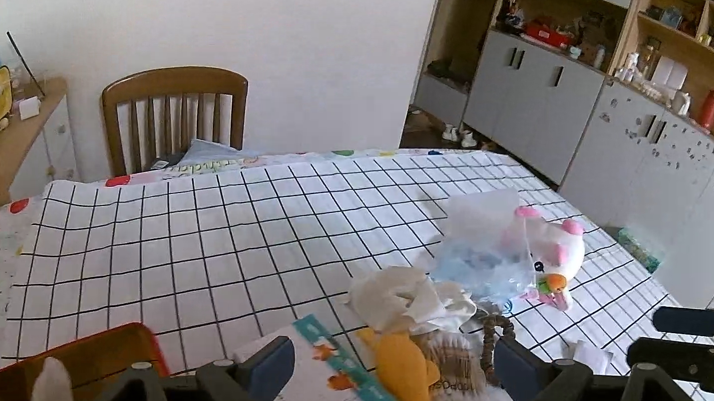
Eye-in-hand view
The real-world length of the thin white gauze cloth near (394, 299) comes to approximately 12 cm.
The distance from the camera to the thin white gauze cloth near (394, 299) is 35 cm.
The cardboard box near (94, 360) appears at a camera distance of 22 cm.
